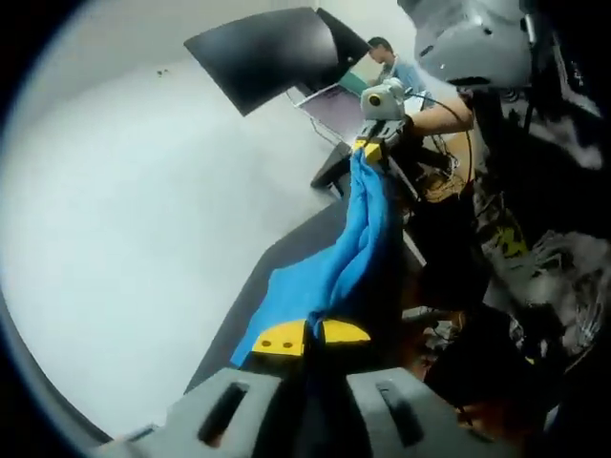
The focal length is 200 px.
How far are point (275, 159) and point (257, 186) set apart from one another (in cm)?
31.9

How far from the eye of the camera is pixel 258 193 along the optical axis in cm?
110.9

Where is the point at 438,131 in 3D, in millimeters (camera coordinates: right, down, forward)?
(294, -222, 350)

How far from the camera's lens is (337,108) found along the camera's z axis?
24.99 inches

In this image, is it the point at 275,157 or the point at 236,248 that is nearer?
the point at 236,248

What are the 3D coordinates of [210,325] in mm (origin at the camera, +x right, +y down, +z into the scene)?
(-385, 378, 655)

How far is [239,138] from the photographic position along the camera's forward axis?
118.0cm

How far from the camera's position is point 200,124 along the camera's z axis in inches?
39.20

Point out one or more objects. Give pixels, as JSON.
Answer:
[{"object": "table", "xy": [277, 258]}, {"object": "white wall", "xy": [124, 219]}]

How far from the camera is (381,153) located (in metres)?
0.307

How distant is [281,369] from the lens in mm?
60

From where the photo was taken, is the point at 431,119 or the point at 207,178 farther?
the point at 207,178

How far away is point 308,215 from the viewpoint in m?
1.333

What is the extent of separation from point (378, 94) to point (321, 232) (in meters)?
0.404

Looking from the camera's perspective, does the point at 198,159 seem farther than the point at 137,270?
Yes

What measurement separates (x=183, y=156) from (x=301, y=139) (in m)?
1.114

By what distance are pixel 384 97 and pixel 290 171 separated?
3.779ft

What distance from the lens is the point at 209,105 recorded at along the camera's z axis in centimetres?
110.8
